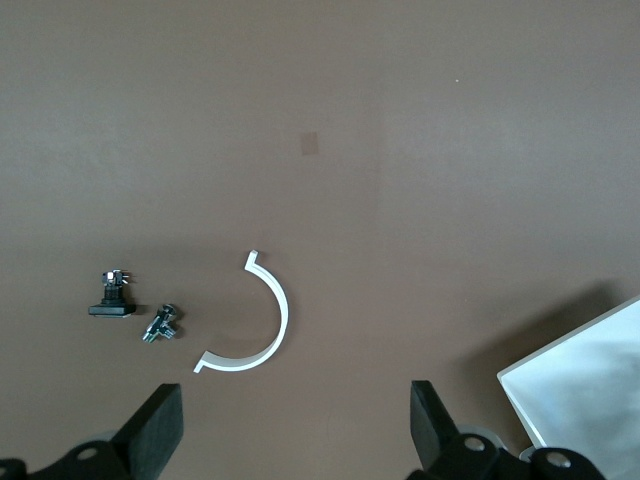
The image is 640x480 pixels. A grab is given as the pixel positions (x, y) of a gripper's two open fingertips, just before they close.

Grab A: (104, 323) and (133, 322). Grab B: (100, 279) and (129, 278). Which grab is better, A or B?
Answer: B

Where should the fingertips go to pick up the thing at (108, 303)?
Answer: [[98, 268], [136, 318]]

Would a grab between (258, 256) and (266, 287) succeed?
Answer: No

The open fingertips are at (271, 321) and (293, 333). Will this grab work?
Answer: Yes

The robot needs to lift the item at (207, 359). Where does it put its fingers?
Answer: [[268, 334], [287, 342]]

